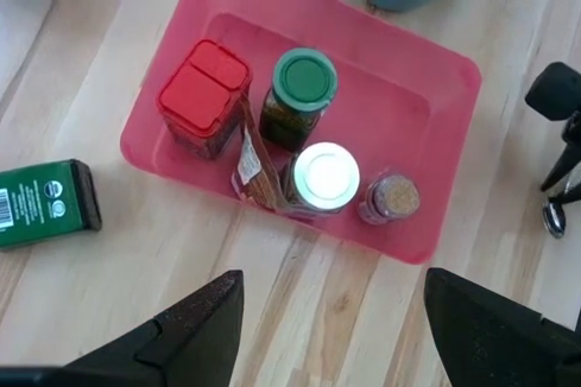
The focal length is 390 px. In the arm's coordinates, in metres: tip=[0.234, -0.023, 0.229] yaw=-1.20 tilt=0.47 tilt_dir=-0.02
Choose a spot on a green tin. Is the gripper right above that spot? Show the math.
Green tin: at (31, 207)
Where the gripper would land: (263, 260)
Offset right in the image: about -0.178 m
Offset up in the image: about 0.040 m
Image right, in the arm's axes = (cos(yaw), sin(yaw)) = (cos(-1.20), sin(-1.20)) = (0.362, -0.932)
Image up, in the arm's axes = (-sin(yaw), cos(yaw)) = (0.932, 0.362)
Move = offset right * image right + offset up * image up = -0.178 * (0.362, -0.932) + 0.040 * (0.932, 0.362) = (-0.027, 0.180) m
New position = tip + move = (0.234, -0.023) + (-0.027, 0.180) = (0.207, 0.157) m
Distance to move = sqrt((-0.027)^2 + 0.180^2) = 0.182 m
Lined up (within 0.02 m)? 0.182 >= 0.02, so no
